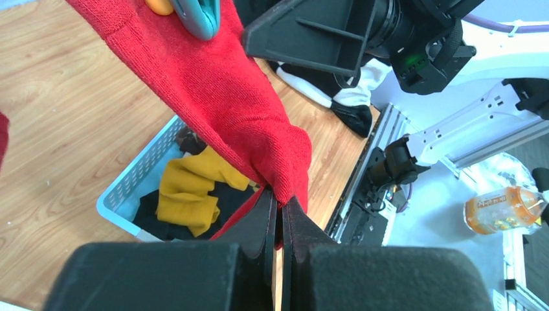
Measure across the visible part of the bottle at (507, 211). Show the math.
Actual size: about 10.2 cm
Edges: (503, 188), (511, 228)
Apparent size = sqrt((511 - 503)^2 + (228 - 188)^2) = 41 px
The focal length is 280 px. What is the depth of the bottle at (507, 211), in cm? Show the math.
Distance = focal length * actual size / apparent size = 280 * 10.2 / 41 = 69.7 cm
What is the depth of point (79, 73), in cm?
49.0
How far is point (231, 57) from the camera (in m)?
0.136
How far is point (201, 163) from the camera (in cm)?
42.8
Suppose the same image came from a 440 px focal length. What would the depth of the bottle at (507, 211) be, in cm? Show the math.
Distance = focal length * actual size / apparent size = 440 * 10.2 / 41 = 109.5 cm
